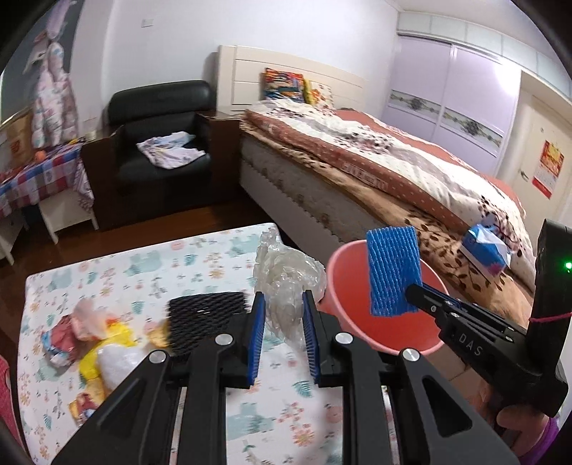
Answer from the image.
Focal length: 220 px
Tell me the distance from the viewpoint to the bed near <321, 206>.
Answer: 78.0cm
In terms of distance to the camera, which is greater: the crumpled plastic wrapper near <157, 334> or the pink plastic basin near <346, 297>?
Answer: the pink plastic basin
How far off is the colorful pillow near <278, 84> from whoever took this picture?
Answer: 143.5cm
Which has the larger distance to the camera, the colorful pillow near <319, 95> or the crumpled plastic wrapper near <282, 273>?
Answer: the colorful pillow
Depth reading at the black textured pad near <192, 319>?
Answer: 22.0cm
